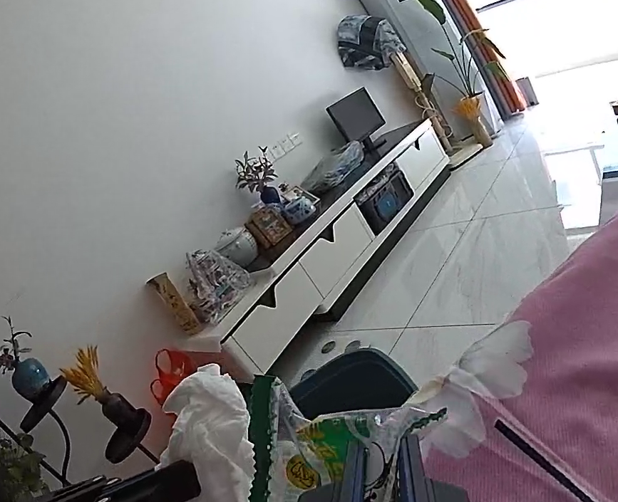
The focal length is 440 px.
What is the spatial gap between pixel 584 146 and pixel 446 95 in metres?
1.170

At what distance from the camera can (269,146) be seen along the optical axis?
2.336 metres

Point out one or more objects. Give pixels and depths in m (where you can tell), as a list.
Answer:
- bin (353, 384): 0.417 m
- clear green-printed wrapper (332, 445)
- tissue (207, 431): 0.179 m

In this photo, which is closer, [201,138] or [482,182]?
[201,138]

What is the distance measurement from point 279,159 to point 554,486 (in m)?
2.317

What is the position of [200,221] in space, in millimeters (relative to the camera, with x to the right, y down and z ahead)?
(-506, -149, 2013)

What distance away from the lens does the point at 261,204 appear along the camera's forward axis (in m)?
2.192

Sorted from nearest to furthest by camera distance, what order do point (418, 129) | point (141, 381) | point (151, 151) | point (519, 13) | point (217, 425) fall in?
point (217, 425) < point (141, 381) < point (151, 151) < point (418, 129) < point (519, 13)

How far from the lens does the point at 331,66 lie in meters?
2.771

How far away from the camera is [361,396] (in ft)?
1.359

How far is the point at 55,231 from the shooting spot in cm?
159.3

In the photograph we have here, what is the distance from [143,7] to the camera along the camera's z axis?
1.970 metres

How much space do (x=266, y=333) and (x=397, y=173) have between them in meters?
1.207

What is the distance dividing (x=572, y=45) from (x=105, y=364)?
471.9 cm

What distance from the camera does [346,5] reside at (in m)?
2.997

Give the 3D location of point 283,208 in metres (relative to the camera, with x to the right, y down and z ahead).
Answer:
(-0.125, -0.206, 2.100)

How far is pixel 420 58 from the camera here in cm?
297.4

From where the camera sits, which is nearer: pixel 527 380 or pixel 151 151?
pixel 527 380
